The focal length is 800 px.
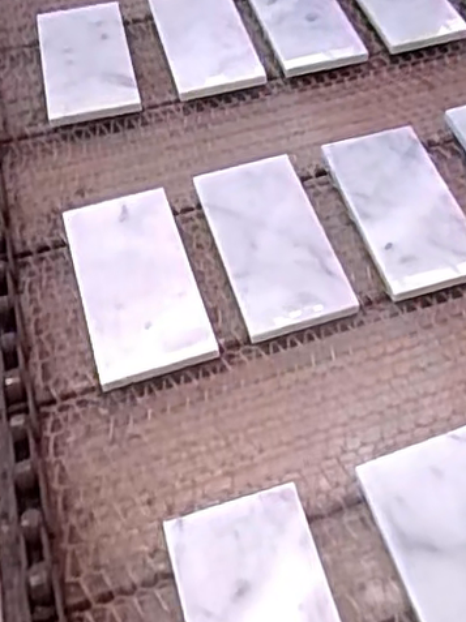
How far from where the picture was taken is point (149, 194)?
625 mm

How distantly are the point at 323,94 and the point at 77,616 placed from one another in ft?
1.559

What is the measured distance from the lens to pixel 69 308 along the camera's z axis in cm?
59.0

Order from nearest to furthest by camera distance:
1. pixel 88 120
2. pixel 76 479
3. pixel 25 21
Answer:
pixel 76 479 < pixel 88 120 < pixel 25 21

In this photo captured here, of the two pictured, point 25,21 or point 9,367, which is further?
point 25,21

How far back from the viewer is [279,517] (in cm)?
47.4

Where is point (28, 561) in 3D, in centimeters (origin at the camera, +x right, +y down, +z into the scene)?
(-11.4, 13.9, 47.7)

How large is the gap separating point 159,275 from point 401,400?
18.9 cm

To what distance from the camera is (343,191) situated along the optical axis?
0.627 metres

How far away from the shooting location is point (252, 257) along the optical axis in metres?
0.584

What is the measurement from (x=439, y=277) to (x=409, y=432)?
0.120 m

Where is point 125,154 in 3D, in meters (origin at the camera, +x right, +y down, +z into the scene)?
(-0.091, -0.134, 0.684)

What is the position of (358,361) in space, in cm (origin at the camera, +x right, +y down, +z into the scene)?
(8.6, 3.5, 55.4)

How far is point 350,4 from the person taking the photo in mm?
800

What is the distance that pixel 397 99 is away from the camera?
0.717 meters

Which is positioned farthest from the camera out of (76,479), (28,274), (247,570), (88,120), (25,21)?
(25,21)

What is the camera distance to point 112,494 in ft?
1.679

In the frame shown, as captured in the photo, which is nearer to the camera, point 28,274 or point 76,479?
point 76,479

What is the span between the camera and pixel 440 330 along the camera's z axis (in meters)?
0.574

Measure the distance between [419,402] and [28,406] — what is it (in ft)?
0.834

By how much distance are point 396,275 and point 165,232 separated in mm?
175

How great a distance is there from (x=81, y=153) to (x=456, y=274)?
33.0cm

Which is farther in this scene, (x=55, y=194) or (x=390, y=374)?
(x=55, y=194)
